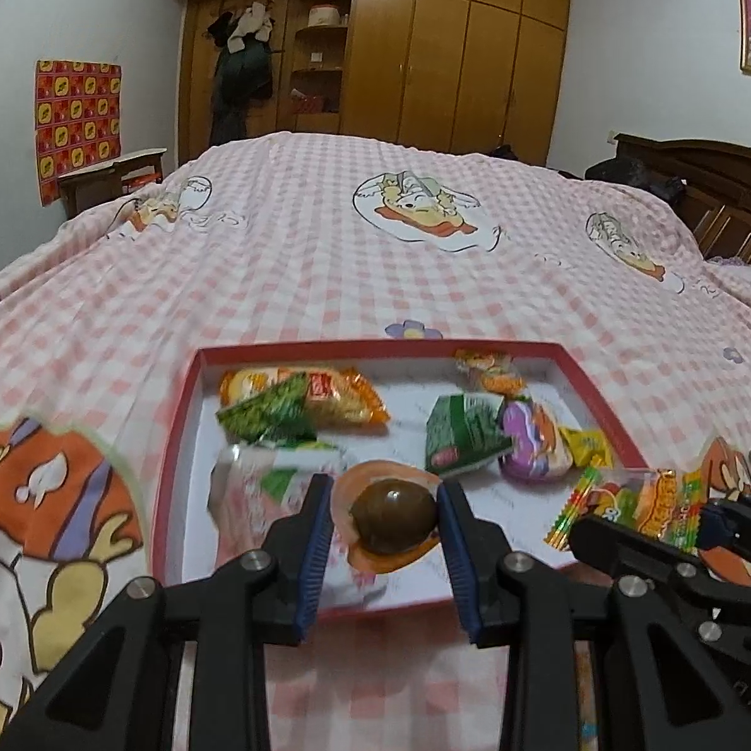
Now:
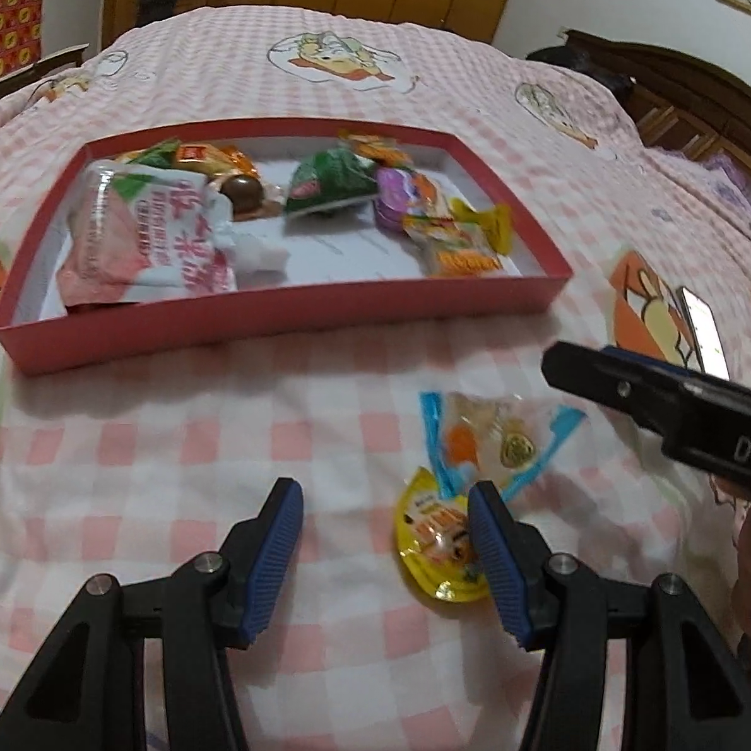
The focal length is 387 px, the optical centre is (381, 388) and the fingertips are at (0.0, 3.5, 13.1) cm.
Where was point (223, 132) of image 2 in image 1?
[342, 351]
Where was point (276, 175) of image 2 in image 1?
[399, 404]
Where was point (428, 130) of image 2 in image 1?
[536, 340]
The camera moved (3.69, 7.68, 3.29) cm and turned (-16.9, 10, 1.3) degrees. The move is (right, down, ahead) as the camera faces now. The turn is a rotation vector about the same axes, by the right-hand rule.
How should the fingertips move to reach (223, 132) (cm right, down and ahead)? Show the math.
Same point in image 1: (342, 351)
Lens distortion: too large to triangulate
Depth by eye: about 20.6 cm
Right of the camera: about -10.8 cm
Down from the camera: about -17.5 cm
Offset = (right, down, depth) - fingertips = (-10.8, -17.5, 20.6) - (0.0, 3.5, 13.1) = (-10.8, -21.0, 7.5) cm
Would closing now pinch that exact spot? no
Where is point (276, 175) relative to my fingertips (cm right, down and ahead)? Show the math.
Same point in image 1: (399, 404)
Lens distortion: too large to triangulate
Depth by eye: about 22.1 cm
Right of the camera: about -6.9 cm
Down from the camera: about -14.0 cm
Offset = (right, down, depth) - fingertips = (-6.9, -14.0, 22.1) - (0.0, 3.5, 13.1) = (-6.9, -17.5, 9.0) cm
Would closing now pinch that exact spot? no
